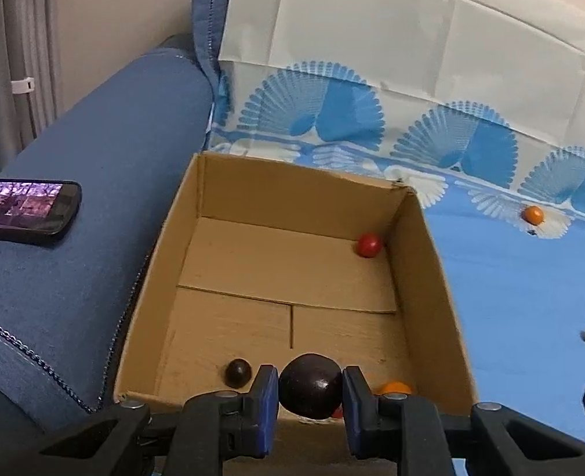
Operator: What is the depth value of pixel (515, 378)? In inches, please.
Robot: 19.1
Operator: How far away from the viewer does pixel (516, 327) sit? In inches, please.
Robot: 21.9
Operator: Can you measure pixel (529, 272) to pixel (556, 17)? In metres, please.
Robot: 0.522
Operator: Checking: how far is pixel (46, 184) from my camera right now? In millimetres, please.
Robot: 367
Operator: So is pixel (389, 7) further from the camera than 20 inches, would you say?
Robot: Yes
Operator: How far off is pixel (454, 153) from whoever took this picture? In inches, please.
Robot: 31.9
